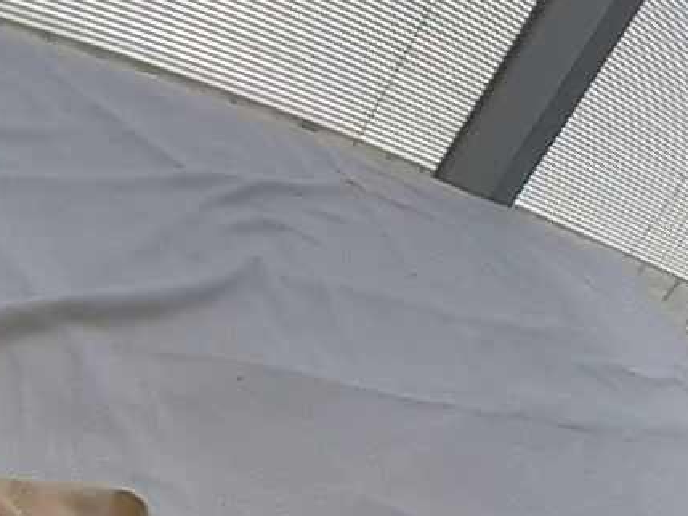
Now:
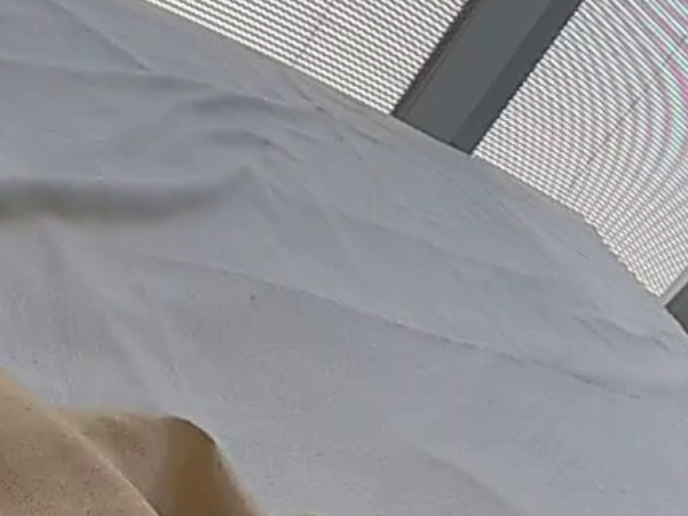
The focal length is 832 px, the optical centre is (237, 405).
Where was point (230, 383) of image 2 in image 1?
[209, 453]
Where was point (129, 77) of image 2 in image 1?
[163, 178]
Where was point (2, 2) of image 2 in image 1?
[55, 117]
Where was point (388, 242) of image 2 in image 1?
[389, 312]
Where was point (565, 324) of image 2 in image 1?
[566, 374]
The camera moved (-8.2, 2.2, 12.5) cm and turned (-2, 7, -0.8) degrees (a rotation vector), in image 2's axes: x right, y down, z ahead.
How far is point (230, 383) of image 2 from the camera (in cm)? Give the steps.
Match in image 1: (209, 453)
Lens distortion: small
Without the rotation = (209, 453) rotated by (2, -7, 0.8) degrees = (106, 423)
Parallax in x = 106 - 230 = -124 px
Pixels from centre = 106 - 237 = -131 px
Depth = (focal length * move right - pixels from centre * move ahead) / parallax = (832 * (-8.2) - (-131) * 12.5) / (-124) = (-6822.4 - (-1637.5)) / (-124) = -5184.9 / (-124) = 41.8 cm
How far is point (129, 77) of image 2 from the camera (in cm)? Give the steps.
Match in image 1: (163, 178)
Lens distortion: too large to triangulate
Depth ~ 70.9 cm
